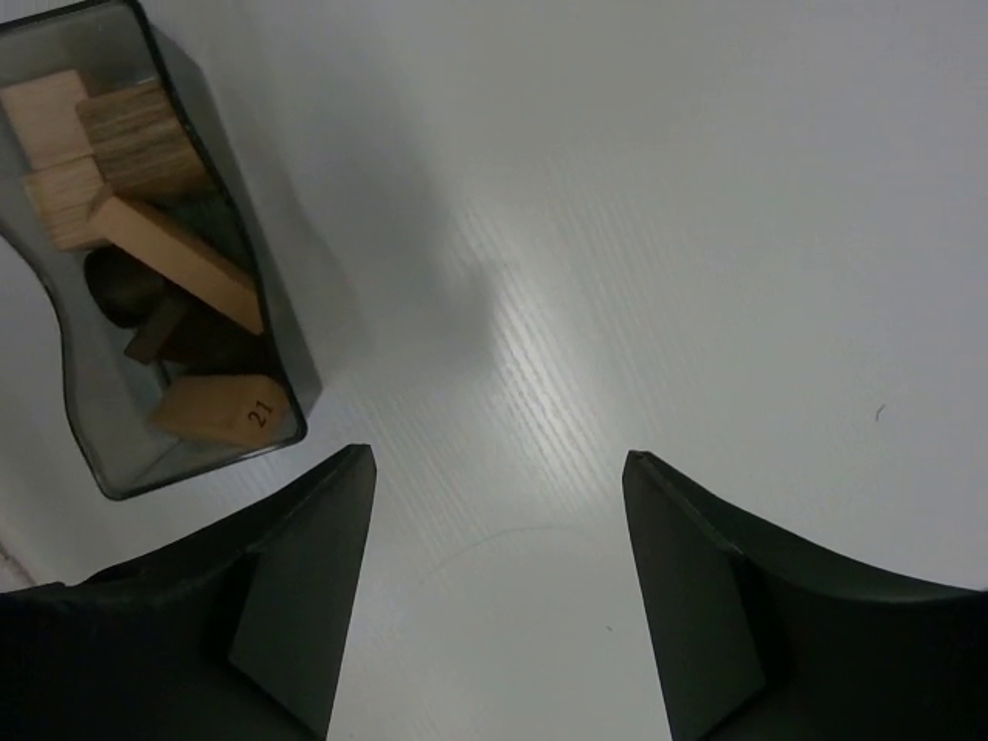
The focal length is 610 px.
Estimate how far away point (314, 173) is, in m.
0.268
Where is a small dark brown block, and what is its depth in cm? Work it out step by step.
Position in the image: (148, 161)
Edge pixels: (115, 93), (167, 198)
Span in the image = sqrt((167 - 115)**2 + (198 - 93)**2) = 117 px
Actual span ~ 4.0 cm
Distance = focal length * actual span / span in the image = 610 * 4.0 / 117 = 20.9 cm
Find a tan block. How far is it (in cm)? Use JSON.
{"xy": [39, 107], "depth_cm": 22.2}
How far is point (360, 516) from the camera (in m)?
0.139
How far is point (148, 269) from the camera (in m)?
0.245
